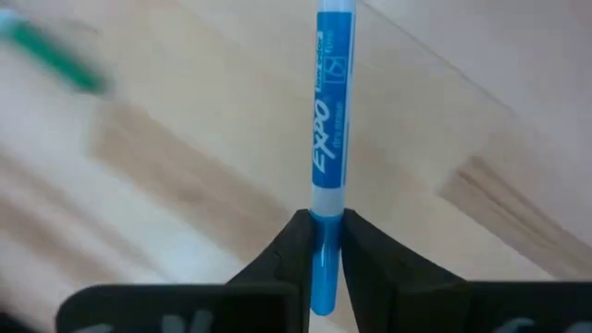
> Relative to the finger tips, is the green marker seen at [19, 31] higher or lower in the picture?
The green marker seen at [19, 31] is higher in the picture.
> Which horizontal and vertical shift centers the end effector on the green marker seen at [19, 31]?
That's 14.1 cm to the left and 6.7 cm up.
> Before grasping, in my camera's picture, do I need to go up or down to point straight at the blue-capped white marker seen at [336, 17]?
Direction: up.
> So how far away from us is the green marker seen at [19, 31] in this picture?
It's 14.0 cm away.
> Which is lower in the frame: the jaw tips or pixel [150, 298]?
In the frame, pixel [150, 298] appears lower than the jaw tips.
